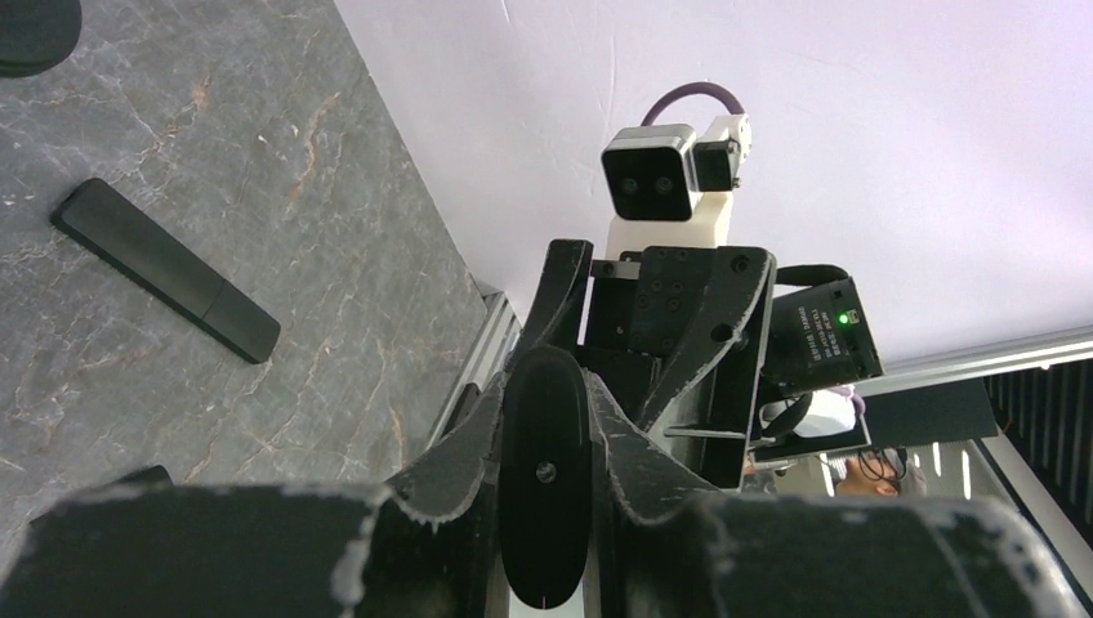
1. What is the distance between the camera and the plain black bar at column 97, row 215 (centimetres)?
About 31.6 cm.
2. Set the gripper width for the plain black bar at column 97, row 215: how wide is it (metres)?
About 0.036 m.
